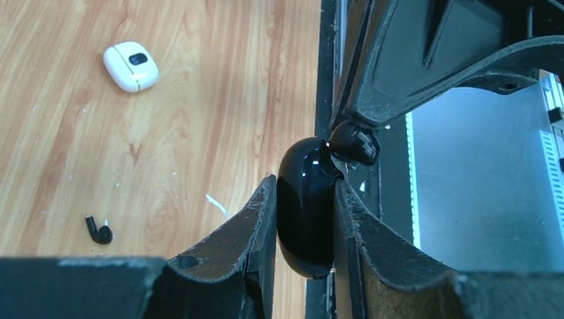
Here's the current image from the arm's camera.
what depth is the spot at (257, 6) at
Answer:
The spot at (257, 6) sits about 530 millimeters away.
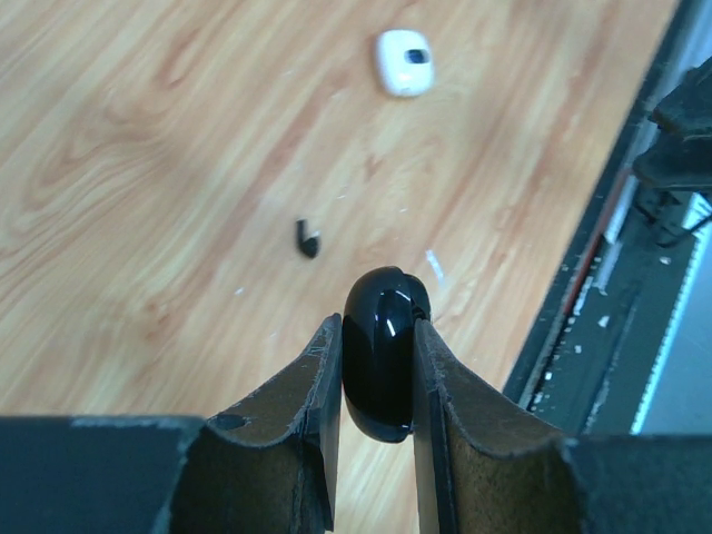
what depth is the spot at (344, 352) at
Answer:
The spot at (344, 352) sits about 140 millimeters away.
